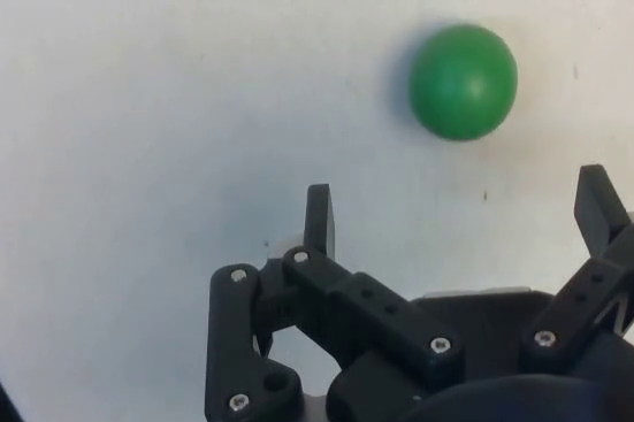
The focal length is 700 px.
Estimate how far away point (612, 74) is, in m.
0.300
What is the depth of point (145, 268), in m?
0.375
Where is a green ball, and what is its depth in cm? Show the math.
Location: (464, 69)
Opposite edges: (463, 24), (463, 139)
Size in pixels = 139 - 24 = 115 px
True size ≈ 4.2 cm
Depth = focal length × true size / size in pixels = 700 × 4.2 / 115 = 25.6 cm
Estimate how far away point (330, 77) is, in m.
0.304
